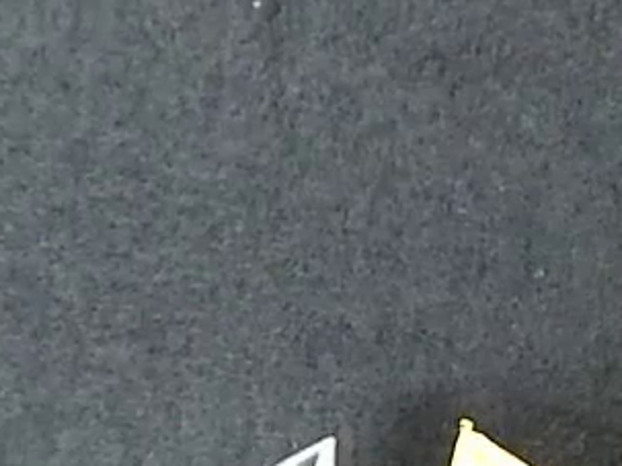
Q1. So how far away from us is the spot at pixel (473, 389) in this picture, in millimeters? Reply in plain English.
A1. The depth is 152 mm.

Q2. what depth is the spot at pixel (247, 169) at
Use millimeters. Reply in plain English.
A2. About 164 mm.

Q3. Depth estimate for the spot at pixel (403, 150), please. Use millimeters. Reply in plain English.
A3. Roughly 160 mm.

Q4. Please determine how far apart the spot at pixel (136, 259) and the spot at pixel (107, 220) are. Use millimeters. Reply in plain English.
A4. 9 mm or so.

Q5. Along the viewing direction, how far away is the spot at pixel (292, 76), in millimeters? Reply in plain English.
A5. Around 165 mm.

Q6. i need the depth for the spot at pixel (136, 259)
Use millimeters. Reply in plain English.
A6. 166 mm or so.

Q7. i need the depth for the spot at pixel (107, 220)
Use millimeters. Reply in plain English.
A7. I'd estimate 167 mm.

